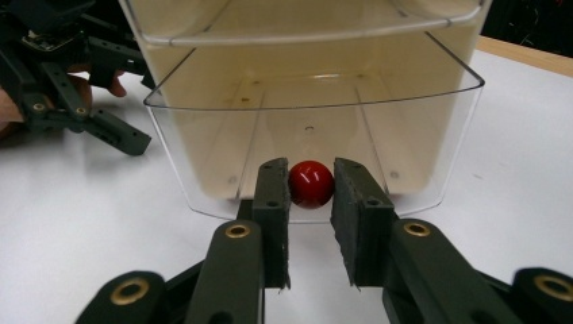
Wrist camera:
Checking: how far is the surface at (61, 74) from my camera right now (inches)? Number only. 8.1
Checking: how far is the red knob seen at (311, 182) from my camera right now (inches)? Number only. 3.9
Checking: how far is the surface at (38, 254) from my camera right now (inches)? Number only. 6.7
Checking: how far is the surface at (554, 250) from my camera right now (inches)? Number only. 5.7
